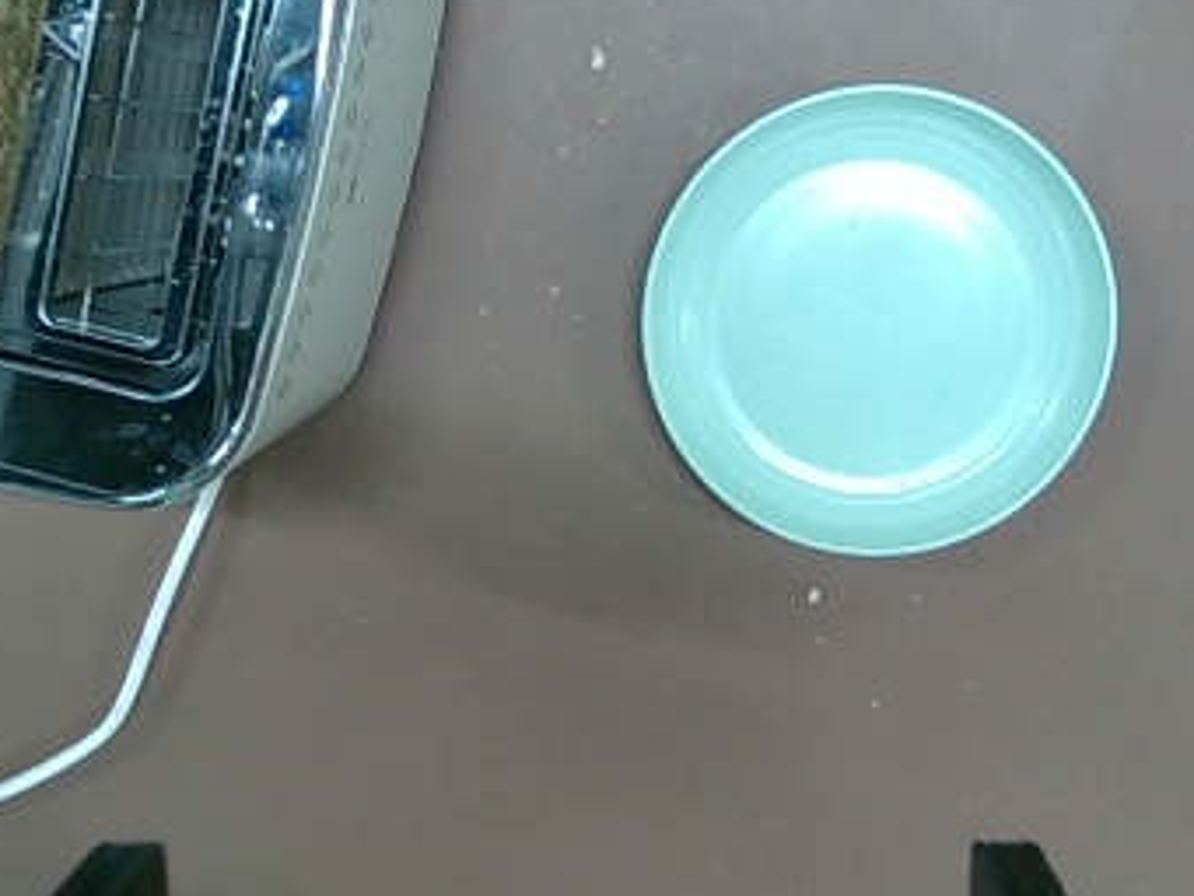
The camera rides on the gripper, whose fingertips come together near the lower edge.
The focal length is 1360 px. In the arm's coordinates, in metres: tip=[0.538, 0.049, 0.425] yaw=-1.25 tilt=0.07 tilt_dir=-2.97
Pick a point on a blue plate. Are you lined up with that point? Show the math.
Blue plate: pixel (877, 316)
Going straight down, the gripper lands at: (647, 348)
Gap right in the picture ≈ 0.099 m
Gap up in the picture ≈ 0.010 m
Picture right, in the arm's axes = (cos(yaw), sin(yaw)) = (cos(-1.25), sin(-1.25)) = (0.315, -0.949)
Picture up, in the arm's axes = (-sin(yaw), cos(yaw)) = (0.949, 0.315)
Move = gap right * picture right + gap up * picture up = 0.099 * (0.315, -0.949) + 0.010 * (0.949, 0.315) = (0.041, -0.091) m
Target = tip + move = (0.538, 0.049) + (0.041, -0.091) = (0.579, -0.042) m
Distance to move = sqrt(0.041^2 + (-0.091)^2) = 0.100 m
Lined up (within 0.02 m)? 0.100 >= 0.02, so no
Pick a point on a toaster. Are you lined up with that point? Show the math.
Toaster: pixel (176, 299)
Going straight down, the gripper lands at: (647, 348)
Gap right in the picture ≈ -0.138 m
Gap up in the picture ≈ 0.042 m
Picture right, in the arm's axes = (cos(yaw), sin(yaw)) = (cos(-1.25), sin(-1.25)) = (0.315, -0.949)
Picture up, in the arm's axes = (-sin(yaw), cos(yaw)) = (0.949, 0.315)
Move = gap right * picture right + gap up * picture up = -0.138 * (0.315, -0.949) + 0.042 * (0.949, 0.315) = (-0.004, 0.144) m
Target = tip + move = (0.538, 0.049) + (-0.004, 0.144) = (0.534, 0.193) m
Distance to move = sqrt((-0.004)^2 + 0.144^2) = 0.144 m
Lined up (within 0.02 m)? 0.144 >= 0.02, so no
